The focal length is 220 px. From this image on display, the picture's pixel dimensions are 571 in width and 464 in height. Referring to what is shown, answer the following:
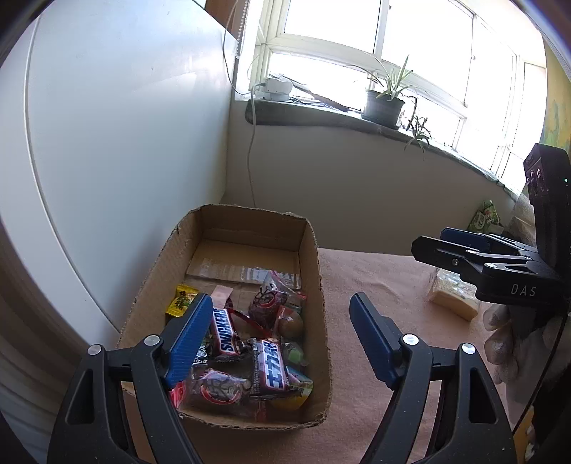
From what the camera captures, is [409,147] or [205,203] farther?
[409,147]

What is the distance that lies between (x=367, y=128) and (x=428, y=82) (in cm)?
114.2

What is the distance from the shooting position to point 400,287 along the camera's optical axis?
0.301m

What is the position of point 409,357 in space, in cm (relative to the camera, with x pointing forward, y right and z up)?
(6.1, 4.7, -4.4)

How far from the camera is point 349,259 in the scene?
1.106 feet

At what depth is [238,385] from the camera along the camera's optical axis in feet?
0.487

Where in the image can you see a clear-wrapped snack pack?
(451, 298)

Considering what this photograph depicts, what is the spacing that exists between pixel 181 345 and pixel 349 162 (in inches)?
27.47

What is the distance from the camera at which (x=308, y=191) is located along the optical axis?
0.712 metres

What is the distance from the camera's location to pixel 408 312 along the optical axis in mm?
264

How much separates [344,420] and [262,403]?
8.3 centimetres

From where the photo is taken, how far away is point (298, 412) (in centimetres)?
15.2

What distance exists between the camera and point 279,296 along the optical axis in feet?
0.721

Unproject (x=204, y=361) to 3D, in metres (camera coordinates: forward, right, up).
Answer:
(0.155, -0.065, -0.105)

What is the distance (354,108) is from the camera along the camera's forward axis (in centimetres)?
107.2

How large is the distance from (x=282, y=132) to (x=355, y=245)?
51.5 cm

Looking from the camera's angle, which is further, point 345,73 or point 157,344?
point 345,73

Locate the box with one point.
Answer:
(314,271)

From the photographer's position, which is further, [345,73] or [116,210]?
[345,73]
